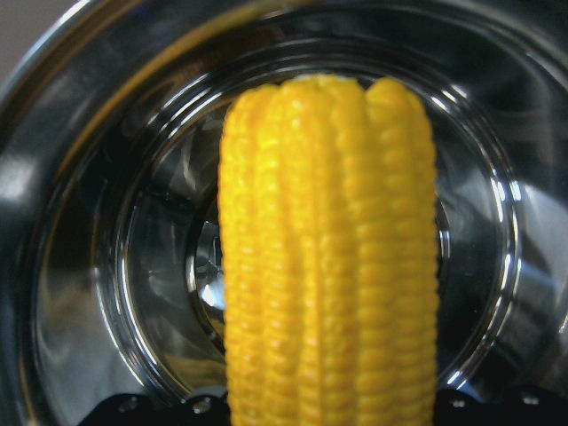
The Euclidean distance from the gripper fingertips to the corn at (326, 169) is 98 millimeters.
